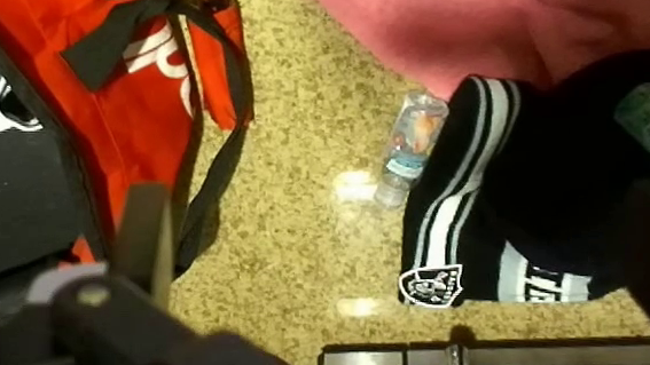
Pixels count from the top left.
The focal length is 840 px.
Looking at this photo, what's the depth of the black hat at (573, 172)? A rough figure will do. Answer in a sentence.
The black hat at (573, 172) sits about 25 inches away.
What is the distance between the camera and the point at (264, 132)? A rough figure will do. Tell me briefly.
Estimated at 27 inches.
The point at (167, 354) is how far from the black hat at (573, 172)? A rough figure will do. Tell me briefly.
About 23 inches.
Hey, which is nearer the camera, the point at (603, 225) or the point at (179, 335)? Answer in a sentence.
The closer one is the point at (179, 335).
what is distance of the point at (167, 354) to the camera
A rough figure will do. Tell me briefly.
Maybe 4 inches.
